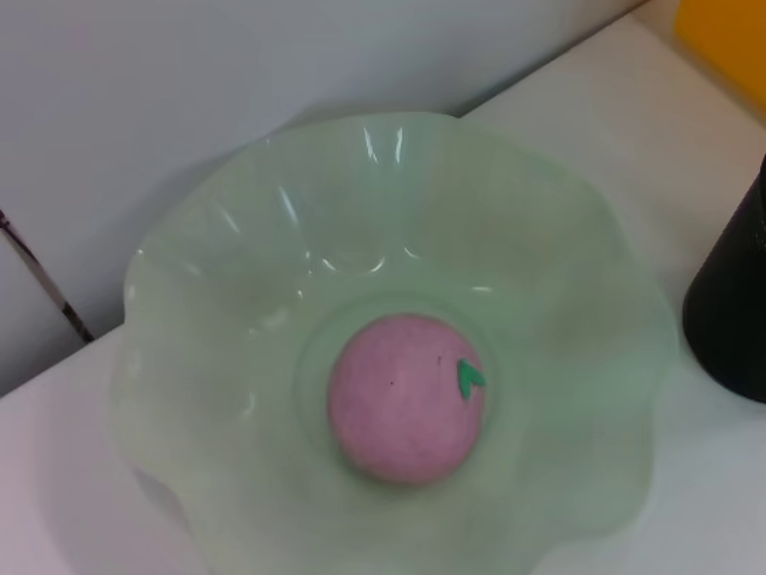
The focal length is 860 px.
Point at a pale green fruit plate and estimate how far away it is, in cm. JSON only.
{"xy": [334, 225], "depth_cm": 40.0}
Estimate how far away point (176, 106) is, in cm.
34.0
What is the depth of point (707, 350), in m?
0.39
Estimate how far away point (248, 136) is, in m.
0.38
